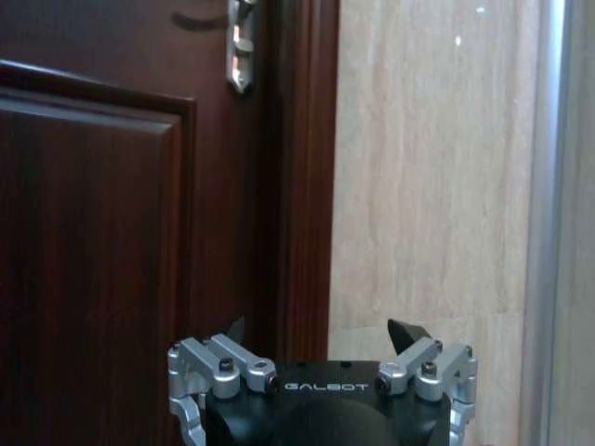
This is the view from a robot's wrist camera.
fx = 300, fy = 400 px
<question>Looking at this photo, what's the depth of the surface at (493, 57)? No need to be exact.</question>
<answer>59 cm</answer>
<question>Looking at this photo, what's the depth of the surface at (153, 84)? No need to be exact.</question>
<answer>46 cm</answer>
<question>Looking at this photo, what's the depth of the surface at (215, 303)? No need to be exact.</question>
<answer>51 cm</answer>
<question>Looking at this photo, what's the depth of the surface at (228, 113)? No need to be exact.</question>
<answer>51 cm</answer>
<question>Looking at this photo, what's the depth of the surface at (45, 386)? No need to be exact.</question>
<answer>43 cm</answer>
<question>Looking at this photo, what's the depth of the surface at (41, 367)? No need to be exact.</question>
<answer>43 cm</answer>
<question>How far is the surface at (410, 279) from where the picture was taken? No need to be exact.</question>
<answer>54 cm</answer>
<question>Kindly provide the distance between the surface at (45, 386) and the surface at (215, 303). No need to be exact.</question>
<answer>24 cm</answer>
